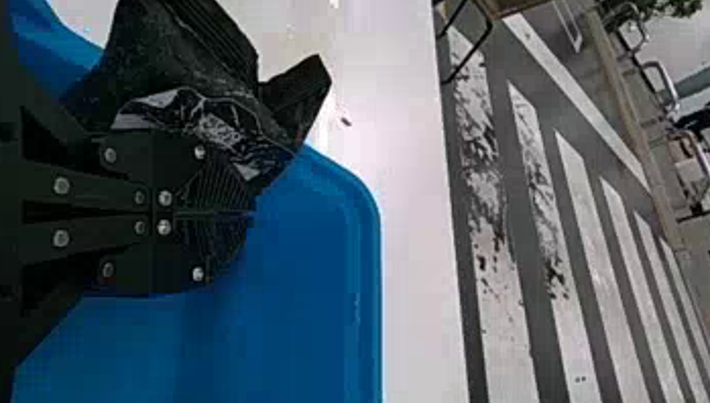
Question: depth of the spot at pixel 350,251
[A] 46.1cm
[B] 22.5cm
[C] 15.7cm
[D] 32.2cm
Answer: [B]

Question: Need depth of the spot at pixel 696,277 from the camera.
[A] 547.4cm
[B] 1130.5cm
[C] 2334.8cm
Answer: [A]

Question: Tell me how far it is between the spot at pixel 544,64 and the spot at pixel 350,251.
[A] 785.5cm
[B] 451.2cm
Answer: [B]

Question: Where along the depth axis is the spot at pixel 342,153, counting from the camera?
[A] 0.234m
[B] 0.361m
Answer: [B]

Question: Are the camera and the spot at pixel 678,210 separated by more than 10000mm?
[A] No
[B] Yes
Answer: [A]

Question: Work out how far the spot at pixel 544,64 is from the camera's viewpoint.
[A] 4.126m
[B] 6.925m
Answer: [A]

